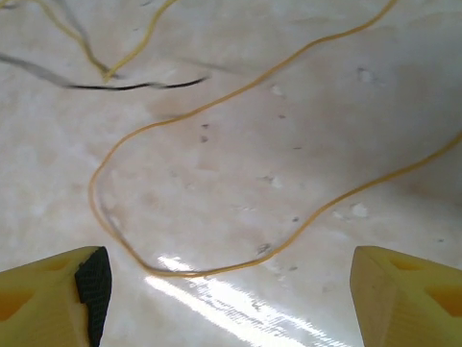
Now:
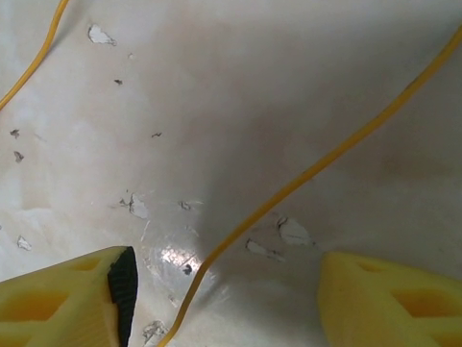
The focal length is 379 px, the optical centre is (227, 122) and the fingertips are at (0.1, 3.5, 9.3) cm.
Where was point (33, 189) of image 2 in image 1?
[208, 159]
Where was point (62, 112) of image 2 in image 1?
[242, 123]
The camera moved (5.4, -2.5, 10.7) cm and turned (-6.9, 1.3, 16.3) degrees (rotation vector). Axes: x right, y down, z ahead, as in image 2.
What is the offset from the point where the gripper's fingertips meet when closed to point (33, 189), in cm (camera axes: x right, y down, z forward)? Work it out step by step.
In image 1: (208, 159)
Lens distortion: small
Without the rotation = (208, 159) rotated by (6.9, -1.3, -16.3) degrees = (204, 119)
Shift in x = 204 - 33 = 171 px
Pixels from centre = 204 - 227 = -23 px
Depth = (focal length * move right - pixels from centre * move ahead) / shift = (379 * 5.4 - (-23) * 10.7) / 171 = (2046.6 - (-246.1)) / 171 = 2292.7 / 171 = 13.4 cm
Right of the camera = (x - centre x) * depth / focal length = (33 - 227) * 13.4 / 379 = -6.9 cm
Down from the camera = (y - centre y) * depth / focal length = (189 - 122) * 13.4 / 379 = 2.4 cm
Offset = (right, down, depth) - fingertips = (-6.9, 2.4, 13.4) - (0.1, 3.5, 9.3) = (-7.0, -1.1, 4.1) cm
If I closed now, would that point be between the fingertips? no
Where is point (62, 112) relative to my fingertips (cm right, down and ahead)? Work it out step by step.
In image 1: (242, 123)
Lens distortion: small
Without the rotation = (242, 123) rotated by (6.9, -1.3, -16.3) degrees = (227, 75)
Shift in x = 227 - 62 = 165 px
Pixels from centre = 227 - 227 = 0 px
Depth = (focal length * move right - pixels from centre * move ahead) / shift = (379 * 5.4 - 0 * 10.7) / 165 = (2046.6 - 0) / 165 = 2046.6 / 165 = 12.4 cm
Right of the camera = (x - centre x) * depth / focal length = (62 - 227) * 12.4 / 379 = -5.4 cm
Down from the camera = (y - centre y) * depth / focal length = (112 - 122) * 12.4 / 379 = -0.3 cm
Offset = (right, down, depth) - fingertips = (-5.4, -0.3, 12.4) - (0.1, 3.5, 9.3) = (-5.5, -3.8, 3.1) cm
If I closed now, would that point be between the fingertips? no
